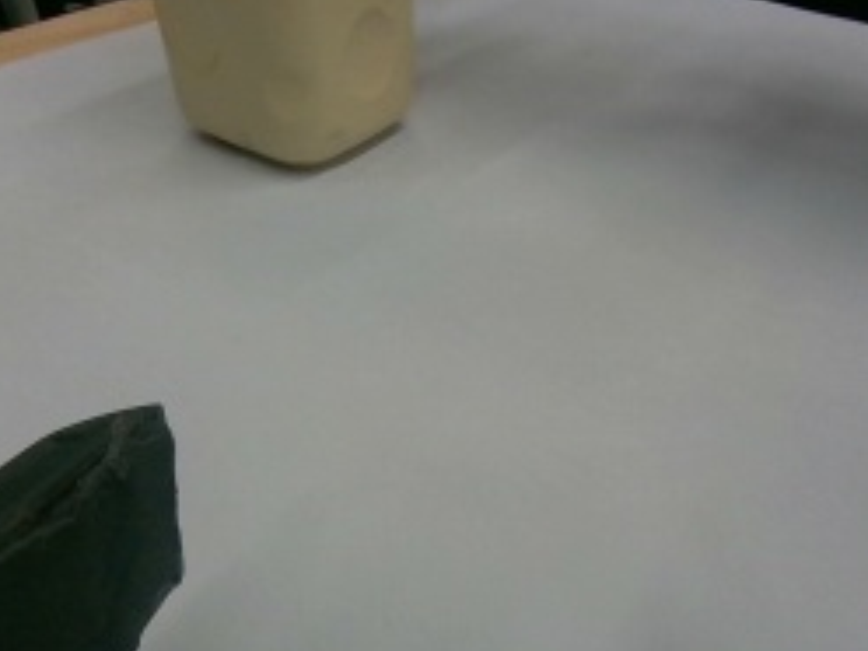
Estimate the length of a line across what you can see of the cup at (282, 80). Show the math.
Actual span: about 9.8 cm
Endpoints: (173, 80), (411, 80)
Span in the image = 411 - 173 = 238 px
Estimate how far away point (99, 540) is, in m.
0.075
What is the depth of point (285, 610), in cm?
17.2
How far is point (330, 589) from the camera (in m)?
0.177
